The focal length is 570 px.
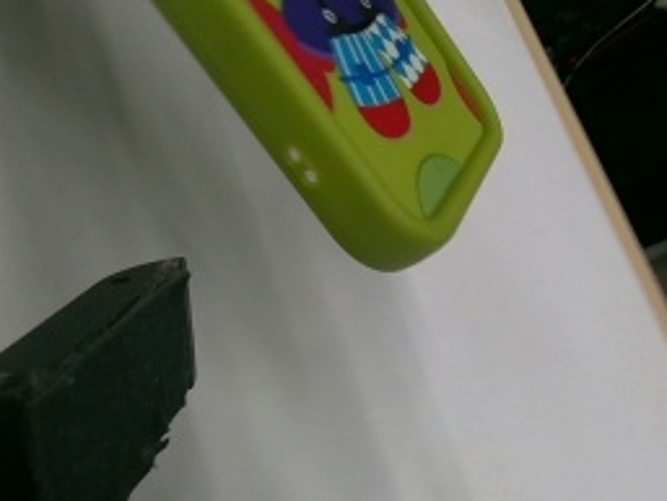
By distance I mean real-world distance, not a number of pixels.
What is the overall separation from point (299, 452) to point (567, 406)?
0.509 feet

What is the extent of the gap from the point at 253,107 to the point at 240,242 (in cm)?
9.2

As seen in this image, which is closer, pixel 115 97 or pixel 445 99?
pixel 445 99

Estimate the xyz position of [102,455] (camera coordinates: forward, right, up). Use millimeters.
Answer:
(70, -27, -24)

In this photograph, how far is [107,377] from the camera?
0.07 m

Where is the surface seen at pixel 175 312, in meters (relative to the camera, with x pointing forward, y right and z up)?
(0.086, -0.023, -0.009)

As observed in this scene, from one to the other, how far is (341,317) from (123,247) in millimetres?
74

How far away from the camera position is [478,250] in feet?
0.87

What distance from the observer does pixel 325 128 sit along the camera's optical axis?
92 millimetres

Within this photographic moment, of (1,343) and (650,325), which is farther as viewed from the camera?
(650,325)

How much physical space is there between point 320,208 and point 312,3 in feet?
0.14

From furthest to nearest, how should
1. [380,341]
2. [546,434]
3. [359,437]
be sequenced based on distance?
[546,434] > [380,341] > [359,437]

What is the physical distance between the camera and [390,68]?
0.388ft

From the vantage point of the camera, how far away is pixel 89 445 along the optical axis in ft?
0.22

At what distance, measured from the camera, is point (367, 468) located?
17.9 centimetres

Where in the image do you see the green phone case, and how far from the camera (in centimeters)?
[372,146], 10.2 centimeters

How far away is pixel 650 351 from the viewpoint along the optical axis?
0.35m

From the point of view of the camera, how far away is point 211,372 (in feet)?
0.52
